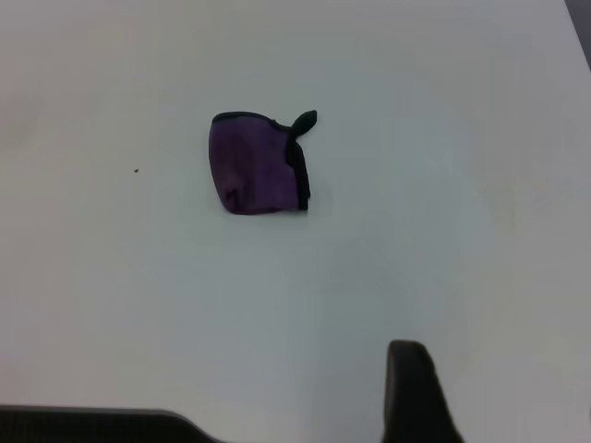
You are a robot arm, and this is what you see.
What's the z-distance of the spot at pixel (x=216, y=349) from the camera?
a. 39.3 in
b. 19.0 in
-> b. 19.0 in
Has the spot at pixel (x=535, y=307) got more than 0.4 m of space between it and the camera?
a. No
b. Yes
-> b. Yes
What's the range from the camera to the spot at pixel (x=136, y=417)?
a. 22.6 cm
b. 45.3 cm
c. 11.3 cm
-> b. 45.3 cm
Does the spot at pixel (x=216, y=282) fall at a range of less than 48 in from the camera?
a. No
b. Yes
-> b. Yes
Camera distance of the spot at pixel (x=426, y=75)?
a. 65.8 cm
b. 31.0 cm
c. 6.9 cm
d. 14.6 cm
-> a. 65.8 cm
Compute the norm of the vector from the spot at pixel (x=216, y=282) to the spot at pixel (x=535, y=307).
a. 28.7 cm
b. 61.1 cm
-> a. 28.7 cm
